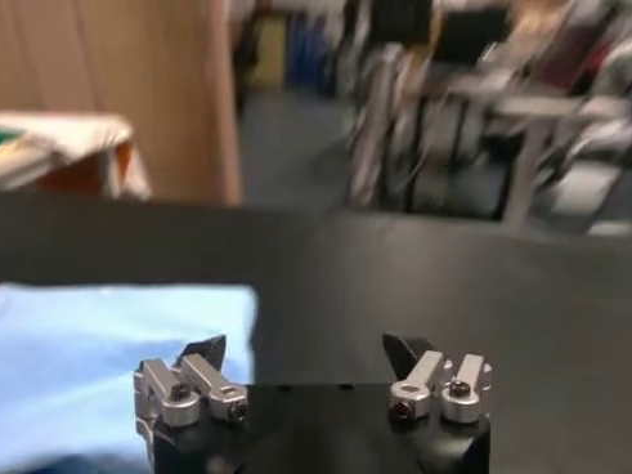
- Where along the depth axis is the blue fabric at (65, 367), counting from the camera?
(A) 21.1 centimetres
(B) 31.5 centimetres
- (B)
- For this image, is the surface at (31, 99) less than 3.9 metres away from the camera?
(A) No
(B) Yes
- (B)
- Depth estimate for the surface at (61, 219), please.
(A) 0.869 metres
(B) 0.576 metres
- (B)
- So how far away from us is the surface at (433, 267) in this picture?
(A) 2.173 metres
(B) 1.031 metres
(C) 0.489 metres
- (C)
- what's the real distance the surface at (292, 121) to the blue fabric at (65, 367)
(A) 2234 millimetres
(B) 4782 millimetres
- (B)
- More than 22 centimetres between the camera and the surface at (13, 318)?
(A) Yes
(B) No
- (A)
